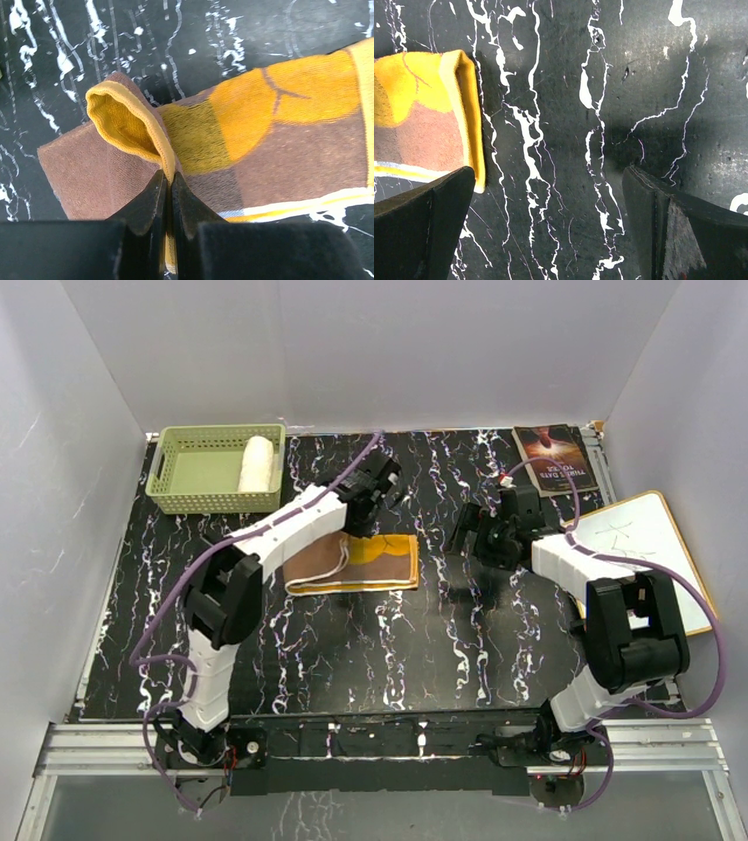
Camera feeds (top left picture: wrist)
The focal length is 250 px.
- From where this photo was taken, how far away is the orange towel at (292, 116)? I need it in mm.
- Maybe 200 mm.
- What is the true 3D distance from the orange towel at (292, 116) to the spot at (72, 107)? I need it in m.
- Approximately 0.200 m.
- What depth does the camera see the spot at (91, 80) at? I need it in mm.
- It's about 231 mm away.
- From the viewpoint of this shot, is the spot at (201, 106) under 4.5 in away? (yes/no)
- no
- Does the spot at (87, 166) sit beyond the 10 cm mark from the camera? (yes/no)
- yes
